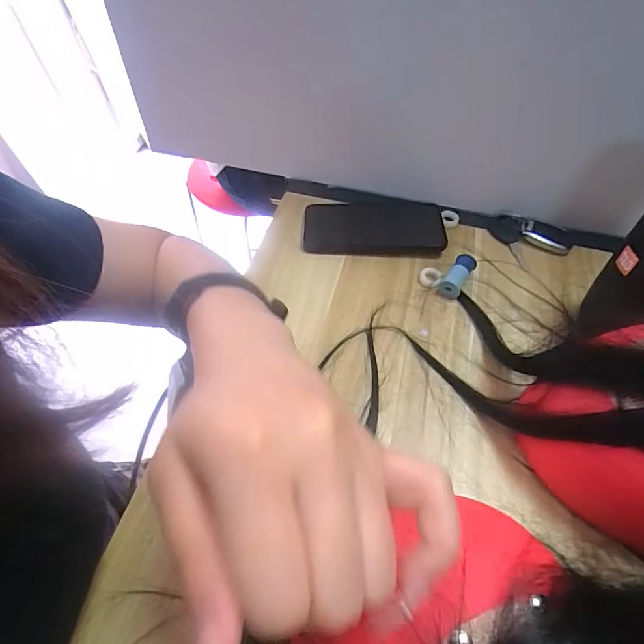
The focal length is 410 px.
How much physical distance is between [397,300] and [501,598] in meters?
0.289

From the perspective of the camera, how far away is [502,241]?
483mm

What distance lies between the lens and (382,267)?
17.95 inches

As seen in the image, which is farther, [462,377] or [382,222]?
[382,222]

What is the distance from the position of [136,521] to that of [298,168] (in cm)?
41.9

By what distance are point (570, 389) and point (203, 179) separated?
38.36 inches

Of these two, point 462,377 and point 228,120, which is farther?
point 228,120

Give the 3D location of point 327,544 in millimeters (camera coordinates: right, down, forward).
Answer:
(2, 61, 114)

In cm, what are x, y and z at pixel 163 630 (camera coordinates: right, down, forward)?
(-10.0, 19.6, 26.4)

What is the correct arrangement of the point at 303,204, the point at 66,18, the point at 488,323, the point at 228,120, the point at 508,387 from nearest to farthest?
the point at 508,387 < the point at 488,323 < the point at 228,120 < the point at 303,204 < the point at 66,18

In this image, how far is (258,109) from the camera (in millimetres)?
418

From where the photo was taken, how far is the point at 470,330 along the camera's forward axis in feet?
1.341

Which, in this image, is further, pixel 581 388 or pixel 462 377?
pixel 462 377

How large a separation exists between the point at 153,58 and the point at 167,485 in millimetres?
474

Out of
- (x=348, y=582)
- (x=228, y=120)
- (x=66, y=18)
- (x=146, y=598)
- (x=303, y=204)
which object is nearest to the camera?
(x=348, y=582)

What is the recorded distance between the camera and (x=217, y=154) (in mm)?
549

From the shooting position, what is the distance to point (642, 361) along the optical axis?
26.2cm

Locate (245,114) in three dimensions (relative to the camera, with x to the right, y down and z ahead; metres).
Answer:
(-0.081, -0.221, 0.437)

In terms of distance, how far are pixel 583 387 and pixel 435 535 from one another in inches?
8.37

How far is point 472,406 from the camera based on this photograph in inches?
14.26

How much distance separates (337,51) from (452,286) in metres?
0.245

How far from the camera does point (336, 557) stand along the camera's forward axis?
0.113 metres

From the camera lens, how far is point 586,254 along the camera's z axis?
0.481 meters
